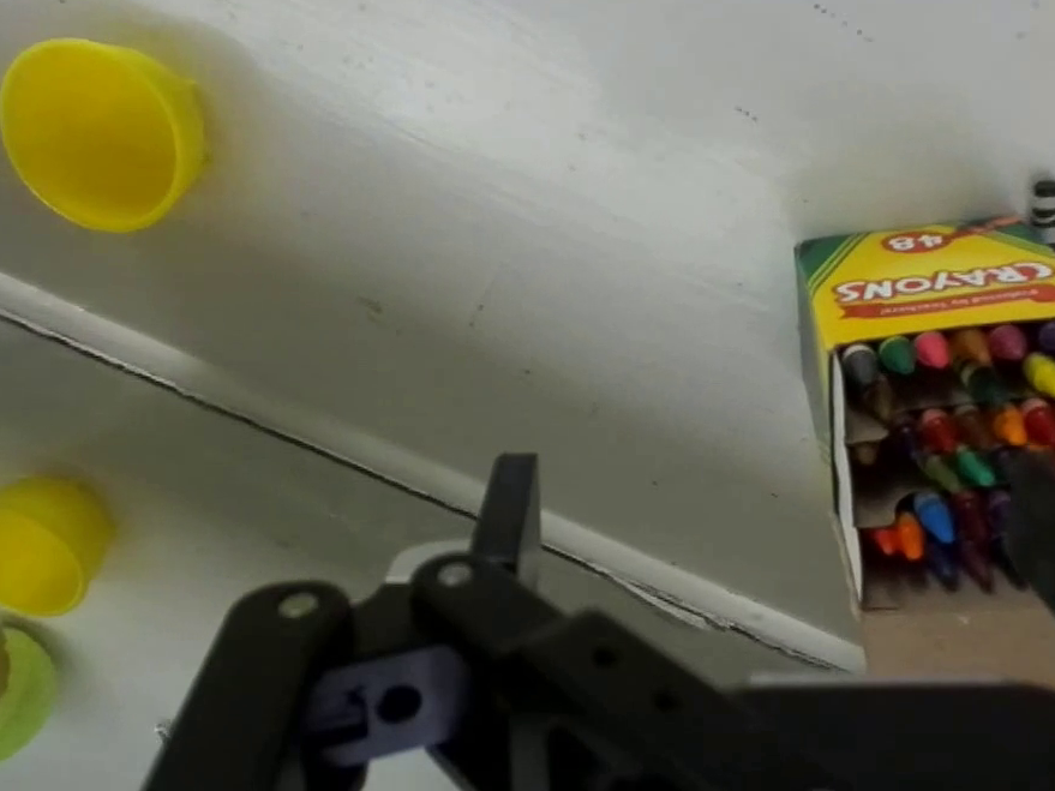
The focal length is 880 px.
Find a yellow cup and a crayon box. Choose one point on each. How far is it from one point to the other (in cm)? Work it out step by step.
Yellow cup: pixel (97, 108), depth ≈ 28.8 cm
Crayon box: pixel (946, 279), depth ≈ 24.3 cm
Gap in the image plane ≈ 26.7 cm
Depth gap = 28.8 − 24.3 = 4.5 cm
Straight-line distance = √(gap in the image plane² + depth gap²) = √(26.7² + 4.5²) = 27.1 cm
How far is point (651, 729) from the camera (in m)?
0.08
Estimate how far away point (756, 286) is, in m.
0.31
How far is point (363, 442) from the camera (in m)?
0.36
